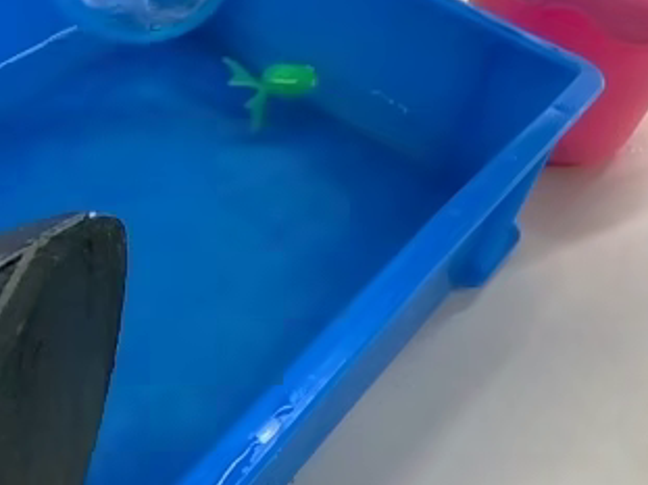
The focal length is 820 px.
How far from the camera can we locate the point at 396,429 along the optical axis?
26.2cm

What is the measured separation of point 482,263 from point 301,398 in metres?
0.143

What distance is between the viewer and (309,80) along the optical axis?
0.342m

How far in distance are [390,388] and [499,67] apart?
0.130m

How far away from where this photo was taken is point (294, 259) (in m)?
0.296

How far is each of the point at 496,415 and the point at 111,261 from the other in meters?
0.205

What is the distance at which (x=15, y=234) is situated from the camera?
0.081 metres

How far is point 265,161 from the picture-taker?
323mm

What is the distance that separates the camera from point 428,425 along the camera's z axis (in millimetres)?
265

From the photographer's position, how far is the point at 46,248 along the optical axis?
2.92 inches

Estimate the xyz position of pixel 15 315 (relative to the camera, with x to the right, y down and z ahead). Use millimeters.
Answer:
(-25, 6, 65)

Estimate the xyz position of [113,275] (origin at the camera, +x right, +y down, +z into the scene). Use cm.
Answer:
(-2.5, 0.4, 9.6)

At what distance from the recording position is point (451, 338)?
293mm

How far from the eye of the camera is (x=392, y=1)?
0.317m

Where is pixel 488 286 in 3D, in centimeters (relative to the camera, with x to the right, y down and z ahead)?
(6.3, 1.7, 31.3)
